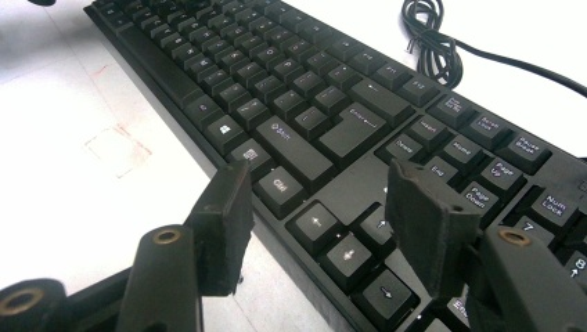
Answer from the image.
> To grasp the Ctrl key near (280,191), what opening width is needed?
0.6 inches.
